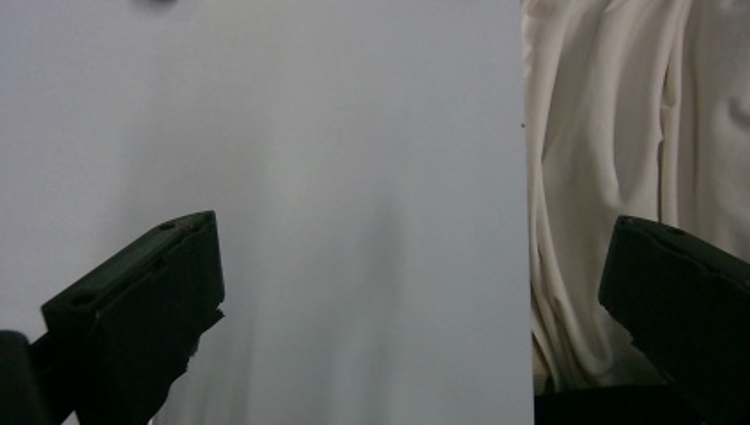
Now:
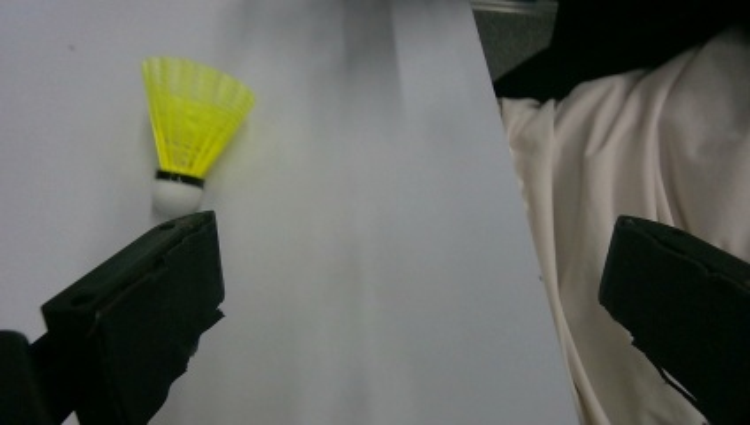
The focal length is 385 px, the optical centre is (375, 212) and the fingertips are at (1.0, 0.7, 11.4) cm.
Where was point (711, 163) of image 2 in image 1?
[744, 13]
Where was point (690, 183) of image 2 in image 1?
[715, 39]
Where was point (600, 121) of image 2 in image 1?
out of view
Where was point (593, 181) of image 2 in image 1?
[606, 37]
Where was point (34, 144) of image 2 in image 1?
out of view
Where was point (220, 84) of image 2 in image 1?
out of view
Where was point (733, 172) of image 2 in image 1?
out of view
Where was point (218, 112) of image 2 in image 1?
out of view
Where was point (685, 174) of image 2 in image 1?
[710, 31]
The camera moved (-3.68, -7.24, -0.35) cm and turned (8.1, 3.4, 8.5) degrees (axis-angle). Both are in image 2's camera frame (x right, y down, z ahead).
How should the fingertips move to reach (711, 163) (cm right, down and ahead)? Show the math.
Match in image 1: (744, 13)
Lens distortion: small
Corrected for the turn = (744, 13) rotated by (-8.1, -3.4, -8.5) degrees = (655, 41)
Disparity in y = 41 − 163 = -122 px
Pixels from centre = 41 − 212 = -171 px
Depth = (focal length × move down − pixels from centre × move ahead) / disparity = (385 × (-7.24) − (-171) × (-0.35)) / (-122) = (-2787.4 − 59.85) / (-122) = -2847.25 / (-122) = 23.3 cm
Right of the camera ≈ 20.6 cm
Down from the camera ≈ -3.0 cm
From the fingertips = (right, down, depth) − fingertips = (20.6, -3.0, 23.3) − (1.0, 0.7, 11.4) = (19.6, -3.7, 11.9) cm
Is that point where the fingertips would close? no
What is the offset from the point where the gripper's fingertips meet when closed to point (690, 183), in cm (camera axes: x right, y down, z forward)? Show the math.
Match in image 1: (715, 39)
Lens distortion: small
Corrected for the turn = (715, 39) rotated by (-8.1, -3.4, -8.5) degrees = (637, 66)
Disparity in y = 66 − 183 = -117 px
Pixels from centre = 66 − 212 = -146 px
Depth = (focal length × move down − pixels from centre × move ahead) / disparity = (385 × (-7.24) − (-146) × (-0.35)) / (-117) = (-2787.4 − 51.1) / (-117) = -2838.5 / (-117) = 24.3 cm
Right of the camera ≈ 20.1 cm
Down from the camera ≈ -1.9 cm
From the fingertips = (right, down, depth) − fingertips = (20.1, -1.9, 24.3) − (1.0, 0.7, 11.4) = (19.1, -2.6, 12.9) cm
Is that point where the fingertips would close? no
